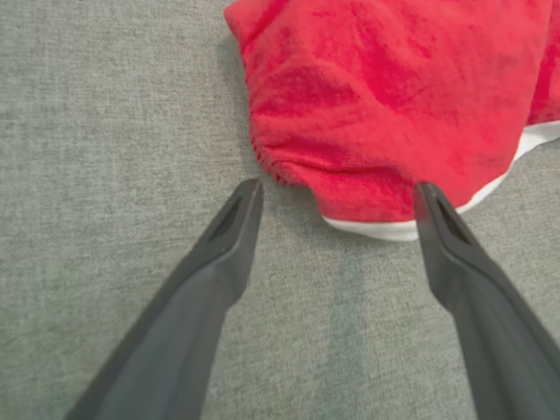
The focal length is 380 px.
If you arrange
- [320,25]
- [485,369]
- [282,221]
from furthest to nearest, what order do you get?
1. [282,221]
2. [320,25]
3. [485,369]

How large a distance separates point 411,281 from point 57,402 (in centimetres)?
11.3

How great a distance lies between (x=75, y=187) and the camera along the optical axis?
11.5 centimetres

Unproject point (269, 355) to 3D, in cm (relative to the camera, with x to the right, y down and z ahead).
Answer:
(-0.3, 4.4, 11.9)

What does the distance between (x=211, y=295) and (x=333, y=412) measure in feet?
0.23

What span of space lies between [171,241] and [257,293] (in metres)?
0.03

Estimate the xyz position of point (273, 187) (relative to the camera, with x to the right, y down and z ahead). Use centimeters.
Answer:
(-0.2, -0.8, 13.0)

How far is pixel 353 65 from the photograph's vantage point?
11.0 centimetres

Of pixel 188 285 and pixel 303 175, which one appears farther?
pixel 303 175

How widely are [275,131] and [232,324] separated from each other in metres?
0.06

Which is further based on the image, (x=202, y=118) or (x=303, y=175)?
(x=202, y=118)

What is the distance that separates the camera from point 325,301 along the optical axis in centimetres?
12.7

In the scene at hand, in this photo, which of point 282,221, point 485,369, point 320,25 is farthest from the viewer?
point 282,221

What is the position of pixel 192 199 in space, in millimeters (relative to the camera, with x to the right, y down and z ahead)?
(-27, -4, 122)

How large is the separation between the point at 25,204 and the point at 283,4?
95 millimetres

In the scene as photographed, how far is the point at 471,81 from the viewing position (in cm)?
11.8

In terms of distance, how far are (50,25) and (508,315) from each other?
156mm

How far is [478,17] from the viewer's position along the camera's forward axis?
0.11 m

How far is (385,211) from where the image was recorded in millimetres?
112

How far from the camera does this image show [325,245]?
13.1 cm

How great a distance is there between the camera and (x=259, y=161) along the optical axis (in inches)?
5.16

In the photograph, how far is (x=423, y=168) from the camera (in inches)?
4.38

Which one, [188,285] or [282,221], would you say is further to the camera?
[282,221]
